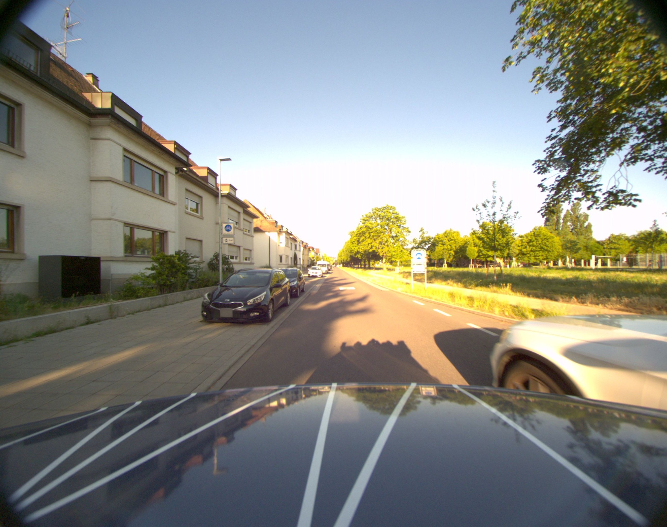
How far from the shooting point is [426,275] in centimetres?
2172

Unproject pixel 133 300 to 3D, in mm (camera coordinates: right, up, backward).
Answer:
(-6849, -1177, -7969)

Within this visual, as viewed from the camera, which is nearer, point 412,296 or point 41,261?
point 41,261

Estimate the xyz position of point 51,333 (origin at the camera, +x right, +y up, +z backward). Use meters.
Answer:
(-6.14, -1.46, -5.07)

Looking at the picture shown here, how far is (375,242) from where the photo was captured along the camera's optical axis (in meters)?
42.9

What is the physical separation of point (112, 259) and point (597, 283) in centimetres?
2113

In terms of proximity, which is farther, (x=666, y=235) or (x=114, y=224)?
(x=666, y=235)

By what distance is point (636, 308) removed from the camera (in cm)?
637

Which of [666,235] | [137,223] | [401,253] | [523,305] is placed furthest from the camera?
[401,253]

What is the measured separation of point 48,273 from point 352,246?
2216 inches

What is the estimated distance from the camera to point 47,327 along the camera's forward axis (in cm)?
504

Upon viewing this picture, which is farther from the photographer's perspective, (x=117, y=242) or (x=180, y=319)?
(x=117, y=242)

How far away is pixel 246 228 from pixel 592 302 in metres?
24.8

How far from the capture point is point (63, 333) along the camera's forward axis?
17.5 ft

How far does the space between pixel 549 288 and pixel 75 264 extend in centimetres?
1883

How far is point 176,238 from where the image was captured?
1351cm

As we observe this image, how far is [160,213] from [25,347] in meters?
8.20

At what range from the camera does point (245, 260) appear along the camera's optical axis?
2474 cm

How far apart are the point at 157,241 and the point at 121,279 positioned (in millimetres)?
3379

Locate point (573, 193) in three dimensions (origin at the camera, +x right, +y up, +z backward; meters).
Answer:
(7.02, 2.14, -6.90)

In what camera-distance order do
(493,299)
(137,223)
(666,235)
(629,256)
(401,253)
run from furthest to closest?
(629,256), (401,253), (666,235), (137,223), (493,299)

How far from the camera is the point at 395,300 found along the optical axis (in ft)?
33.6

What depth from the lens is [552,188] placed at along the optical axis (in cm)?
735
